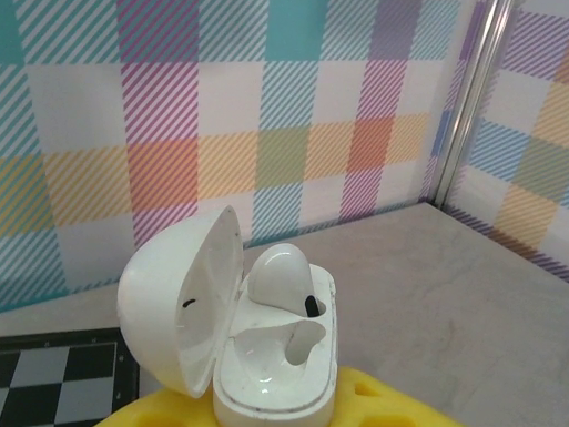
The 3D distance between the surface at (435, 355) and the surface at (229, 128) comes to 37 centimeters.
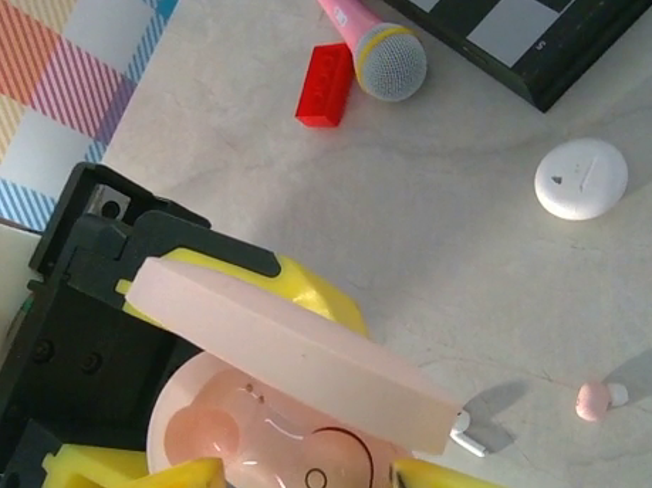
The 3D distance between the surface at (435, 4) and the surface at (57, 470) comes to 37 centimeters.
